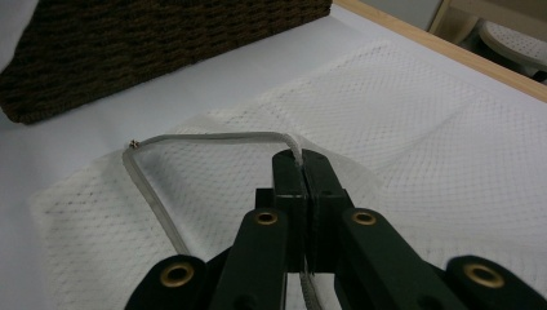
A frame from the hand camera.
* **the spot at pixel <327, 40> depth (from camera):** 34.4cm
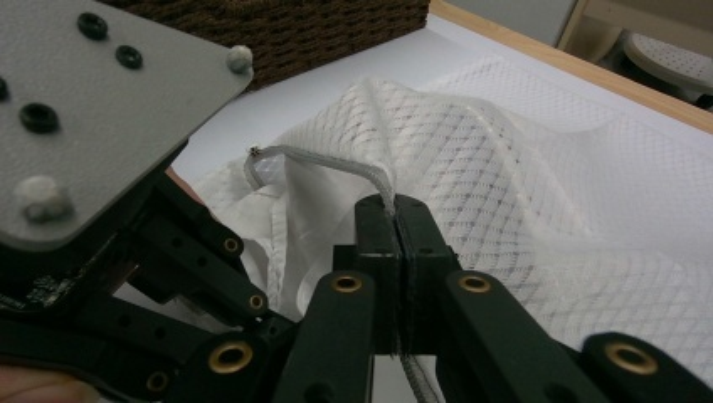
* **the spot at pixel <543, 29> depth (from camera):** 126.1cm
